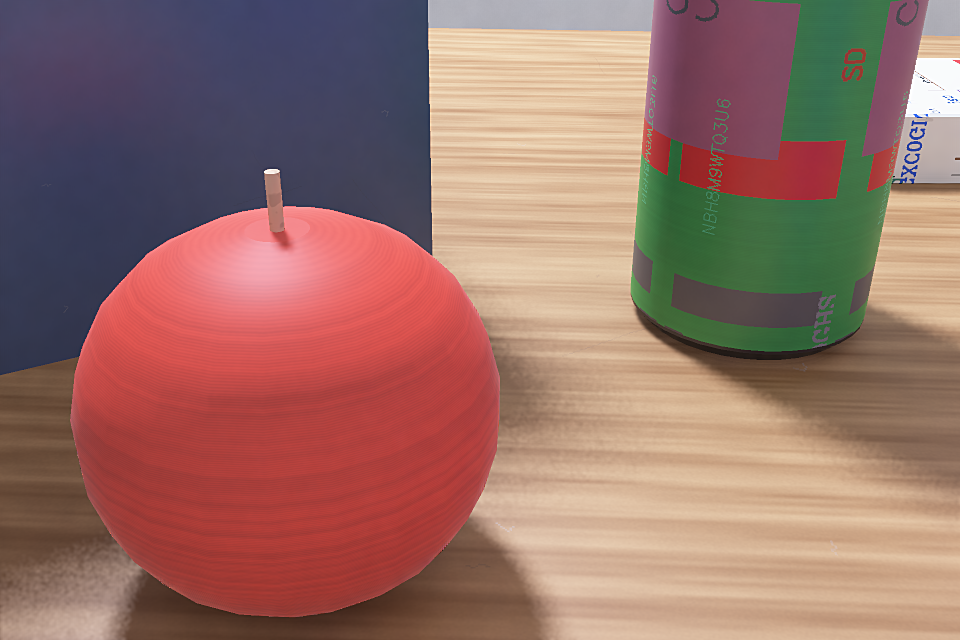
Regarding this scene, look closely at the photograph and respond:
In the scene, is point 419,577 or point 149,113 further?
point 149,113

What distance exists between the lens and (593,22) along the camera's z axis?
0.735 metres

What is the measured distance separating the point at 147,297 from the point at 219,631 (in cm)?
6.5

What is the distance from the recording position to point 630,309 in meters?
0.299

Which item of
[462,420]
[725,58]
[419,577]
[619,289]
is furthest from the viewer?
[619,289]

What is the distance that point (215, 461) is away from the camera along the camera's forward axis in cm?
15.0

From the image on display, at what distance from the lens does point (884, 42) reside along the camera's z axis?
234 millimetres

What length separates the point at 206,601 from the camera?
0.556 ft

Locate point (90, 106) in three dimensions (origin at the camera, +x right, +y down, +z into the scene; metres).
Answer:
(-0.095, -0.052, 0.248)

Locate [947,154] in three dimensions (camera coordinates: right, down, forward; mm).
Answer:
(178, -63, 388)

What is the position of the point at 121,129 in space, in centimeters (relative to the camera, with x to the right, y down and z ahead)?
(-8.9, -4.7, 25.4)

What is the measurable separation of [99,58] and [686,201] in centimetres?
14.8

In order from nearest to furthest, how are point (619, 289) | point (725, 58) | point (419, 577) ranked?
point (419, 577) → point (725, 58) → point (619, 289)

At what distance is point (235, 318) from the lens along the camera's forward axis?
154 mm

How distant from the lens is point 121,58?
24.8 centimetres

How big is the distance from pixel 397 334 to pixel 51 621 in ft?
0.291

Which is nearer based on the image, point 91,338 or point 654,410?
point 91,338

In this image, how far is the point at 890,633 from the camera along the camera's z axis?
185mm

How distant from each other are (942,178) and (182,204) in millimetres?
285

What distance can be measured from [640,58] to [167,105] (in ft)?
1.213

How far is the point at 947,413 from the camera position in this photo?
0.822 ft

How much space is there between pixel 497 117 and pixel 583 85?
73 mm
